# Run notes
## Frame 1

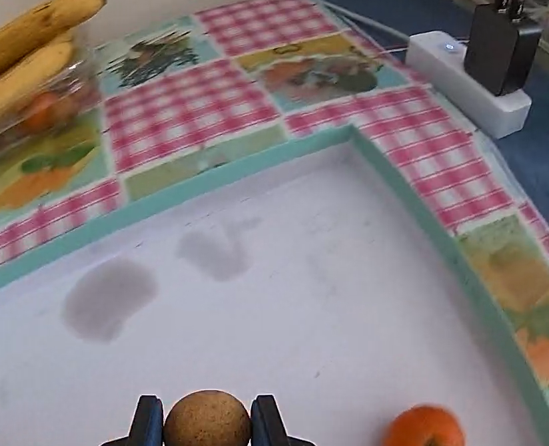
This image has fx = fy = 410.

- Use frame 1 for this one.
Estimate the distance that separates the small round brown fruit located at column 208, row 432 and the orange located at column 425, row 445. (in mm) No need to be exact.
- about 95 millimeters
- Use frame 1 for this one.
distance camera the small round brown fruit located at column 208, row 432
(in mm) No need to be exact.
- about 95 millimeters
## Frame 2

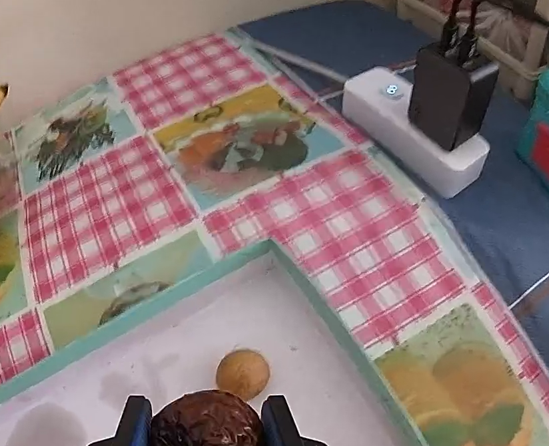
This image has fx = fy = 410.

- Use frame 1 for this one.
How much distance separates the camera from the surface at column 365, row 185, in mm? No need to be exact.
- about 248 millimeters
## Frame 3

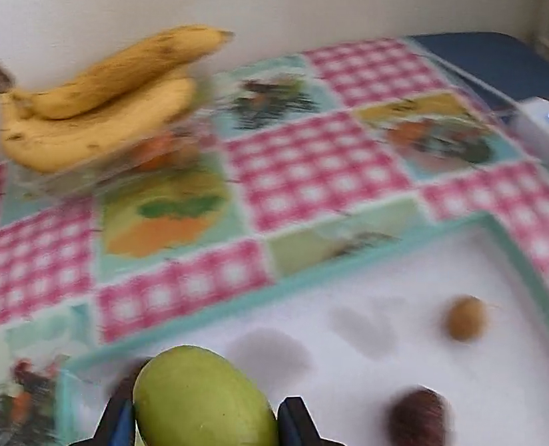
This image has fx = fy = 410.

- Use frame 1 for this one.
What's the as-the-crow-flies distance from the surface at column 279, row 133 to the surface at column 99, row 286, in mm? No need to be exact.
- about 153 millimeters
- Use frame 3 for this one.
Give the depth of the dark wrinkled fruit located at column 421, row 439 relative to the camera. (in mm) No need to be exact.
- about 161 millimeters
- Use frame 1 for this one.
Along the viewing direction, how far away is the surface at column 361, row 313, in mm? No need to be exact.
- about 200 millimeters
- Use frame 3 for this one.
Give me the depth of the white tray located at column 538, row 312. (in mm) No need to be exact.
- about 208 millimeters
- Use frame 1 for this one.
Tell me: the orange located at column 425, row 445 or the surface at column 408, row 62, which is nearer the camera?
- the orange located at column 425, row 445
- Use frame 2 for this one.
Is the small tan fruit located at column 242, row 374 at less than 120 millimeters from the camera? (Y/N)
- N
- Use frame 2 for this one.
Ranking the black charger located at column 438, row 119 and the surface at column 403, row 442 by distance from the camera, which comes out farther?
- the black charger located at column 438, row 119
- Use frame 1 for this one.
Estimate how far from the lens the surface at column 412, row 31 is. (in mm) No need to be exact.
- about 385 millimeters
